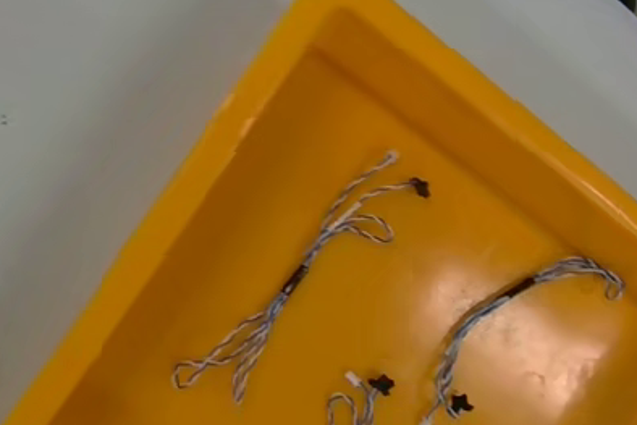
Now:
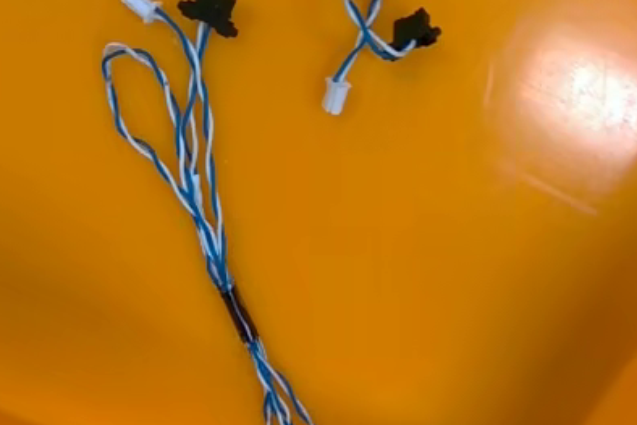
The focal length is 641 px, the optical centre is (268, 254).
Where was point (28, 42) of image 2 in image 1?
[301, 387]
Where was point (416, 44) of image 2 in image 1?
[462, 410]
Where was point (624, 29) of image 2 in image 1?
[542, 409]
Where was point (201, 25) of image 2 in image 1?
[374, 389]
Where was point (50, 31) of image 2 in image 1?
[311, 384]
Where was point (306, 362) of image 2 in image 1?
out of view
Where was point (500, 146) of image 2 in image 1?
out of view
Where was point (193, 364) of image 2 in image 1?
out of view
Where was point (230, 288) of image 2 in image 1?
out of view
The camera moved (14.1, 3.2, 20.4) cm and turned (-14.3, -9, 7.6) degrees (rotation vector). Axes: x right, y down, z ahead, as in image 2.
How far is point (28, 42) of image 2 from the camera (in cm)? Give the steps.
Same point in image 1: (301, 387)
Lens distortion: small
Corrected for the turn = (301, 387) rotated by (14.3, 9, -7.6) degrees = (409, 214)
Parallax in x = 409 − 28 = 381 px
Pixels from centre = 409 − 268 = 141 px
Depth = (focal length × move right − pixels from centre × move ahead) / parallax = (641 × 14.1 − 141 × 20.4) / 381 = (9038.1 − 2876.4) / 381 = 6161.7 / 381 = 16.2 cm
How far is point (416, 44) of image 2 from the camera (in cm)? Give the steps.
Same point in image 1: (462, 410)
Lens distortion: small
Corrected for the turn = (462, 410) rotated by (14.3, 9, -7.6) degrees = (582, 217)
Parallax in y = 217 − 44 = 173 px
Pixels from centre = 217 − 254 = -37 px
Depth = (focal length × move down − pixels from centre × move ahead) / parallax = (641 × 3.2 − (-37) × 20.4) / 173 = (2051.2 − (-754.8)) / 173 = 2806 / 173 = 16.2 cm
